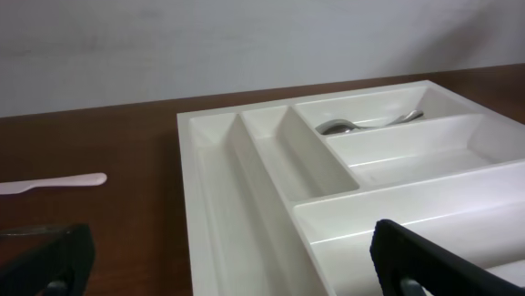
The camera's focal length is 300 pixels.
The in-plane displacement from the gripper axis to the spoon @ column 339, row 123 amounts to 16.6 centimeters to the right and 12.1 centimeters down.
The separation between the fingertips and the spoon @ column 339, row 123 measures 41.2 centimeters.
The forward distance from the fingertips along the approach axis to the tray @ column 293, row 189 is 22.3 centimeters.
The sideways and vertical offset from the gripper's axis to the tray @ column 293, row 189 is 7.1 centimeters to the right and 14.9 centimeters down.
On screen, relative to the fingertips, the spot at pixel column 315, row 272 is lower.
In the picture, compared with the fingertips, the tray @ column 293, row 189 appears higher.
